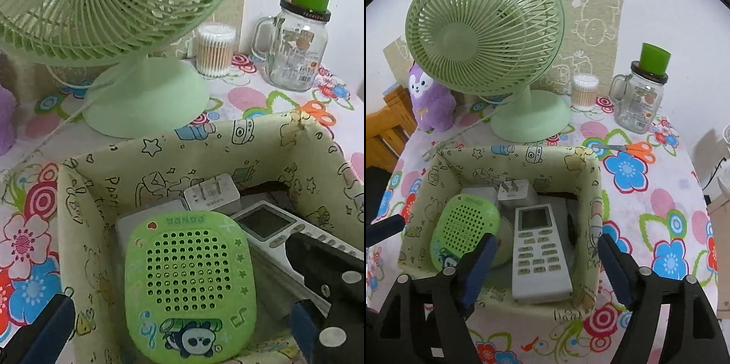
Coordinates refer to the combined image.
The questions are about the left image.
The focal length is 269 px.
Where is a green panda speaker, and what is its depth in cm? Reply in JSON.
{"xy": [191, 279], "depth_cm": 14.6}
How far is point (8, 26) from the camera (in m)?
0.130
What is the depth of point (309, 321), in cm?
8.4
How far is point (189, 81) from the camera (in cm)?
32.9
